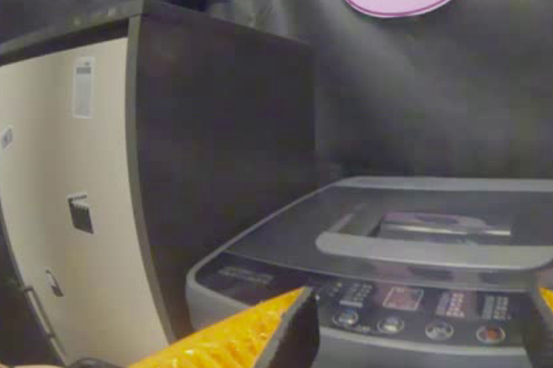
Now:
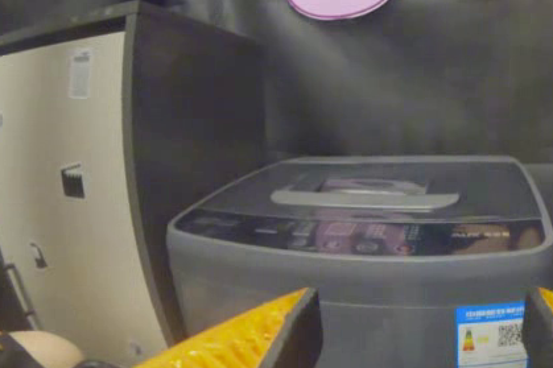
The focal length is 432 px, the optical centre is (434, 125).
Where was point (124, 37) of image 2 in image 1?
[127, 44]
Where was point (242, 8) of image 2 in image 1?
[292, 5]
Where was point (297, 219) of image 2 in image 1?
[344, 273]
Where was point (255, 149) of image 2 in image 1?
[303, 168]
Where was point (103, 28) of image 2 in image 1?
[106, 33]
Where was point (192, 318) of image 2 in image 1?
out of view
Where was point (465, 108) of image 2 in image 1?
[546, 120]
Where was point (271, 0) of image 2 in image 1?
out of view
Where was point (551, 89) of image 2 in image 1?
out of view
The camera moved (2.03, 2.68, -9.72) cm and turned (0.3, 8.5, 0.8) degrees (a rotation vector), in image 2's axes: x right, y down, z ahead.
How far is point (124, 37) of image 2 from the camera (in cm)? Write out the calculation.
Same point in image 1: (127, 44)
Lens distortion: too large to triangulate
Estimated depth: about 32.2 cm
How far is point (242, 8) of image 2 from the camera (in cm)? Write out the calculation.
Same point in image 1: (292, 5)
Lens distortion: too large to triangulate
Estimated depth: about 82.4 cm
